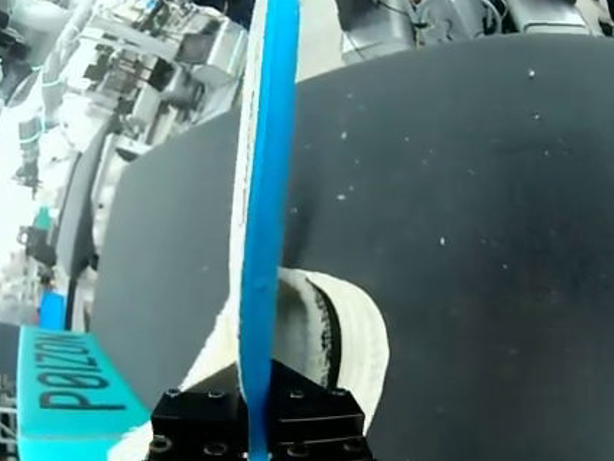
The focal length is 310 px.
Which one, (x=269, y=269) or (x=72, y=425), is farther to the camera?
(x=72, y=425)

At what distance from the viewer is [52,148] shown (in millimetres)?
3505

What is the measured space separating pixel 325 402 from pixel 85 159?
1699 mm

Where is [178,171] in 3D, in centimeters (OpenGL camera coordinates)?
(-15.3, 7.4, -34.2)

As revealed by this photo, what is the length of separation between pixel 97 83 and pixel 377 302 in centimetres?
386.6

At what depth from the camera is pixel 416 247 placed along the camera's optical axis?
14.3cm

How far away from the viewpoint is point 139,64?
2965 mm

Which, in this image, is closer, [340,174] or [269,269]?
[269,269]

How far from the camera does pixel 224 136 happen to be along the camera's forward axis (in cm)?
28.8

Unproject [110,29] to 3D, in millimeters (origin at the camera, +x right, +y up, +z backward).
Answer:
(-1160, 1336, -1327)

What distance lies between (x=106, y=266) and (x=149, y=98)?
2.805m

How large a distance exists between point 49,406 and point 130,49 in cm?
213.5

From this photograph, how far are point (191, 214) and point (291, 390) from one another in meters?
0.246

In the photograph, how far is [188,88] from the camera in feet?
6.432

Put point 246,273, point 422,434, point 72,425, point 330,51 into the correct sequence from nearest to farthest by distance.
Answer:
point 246,273 < point 422,434 < point 72,425 < point 330,51

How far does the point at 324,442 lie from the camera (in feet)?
0.220

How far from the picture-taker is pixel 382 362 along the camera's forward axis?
13.5 cm

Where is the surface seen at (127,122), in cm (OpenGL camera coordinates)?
(-176.0, 115.5, -257.6)

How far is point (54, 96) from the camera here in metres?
0.901

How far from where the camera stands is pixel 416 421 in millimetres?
116

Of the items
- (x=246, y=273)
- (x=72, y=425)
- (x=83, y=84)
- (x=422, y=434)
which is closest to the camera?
(x=246, y=273)

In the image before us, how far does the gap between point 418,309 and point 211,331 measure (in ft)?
0.540
